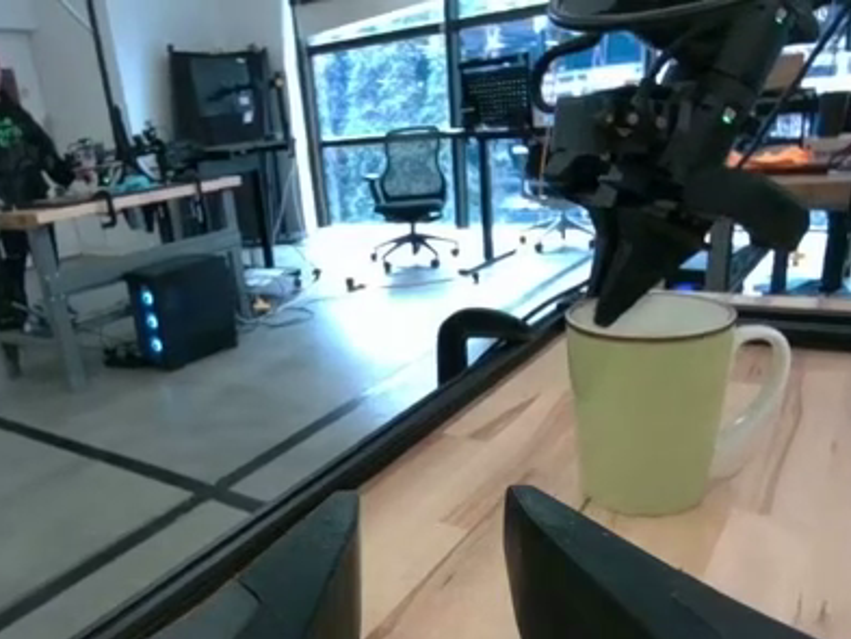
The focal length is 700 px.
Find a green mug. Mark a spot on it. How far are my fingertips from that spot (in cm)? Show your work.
Where the fingertips would meet: at (429, 520), depth ≈ 11.0 cm
Green mug: at (648, 364), depth ≈ 39.7 cm
Ahead = object depth − fingertip depth = 39.7 − 11.0 = 28.7 cm
Right of the fingertips ≈ 15.1 cm
Down from the fingertips ≈ -3.7 cm
Straight-line distance = √(ahead² + right² + down²) = √(28.7² + 15.1² + (-3.7)²) = 32.6 cm
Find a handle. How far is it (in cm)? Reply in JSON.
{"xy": [730, 451], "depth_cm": 46.7}
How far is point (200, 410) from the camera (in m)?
2.914
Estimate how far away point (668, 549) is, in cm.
39.8
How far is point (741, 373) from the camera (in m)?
0.622
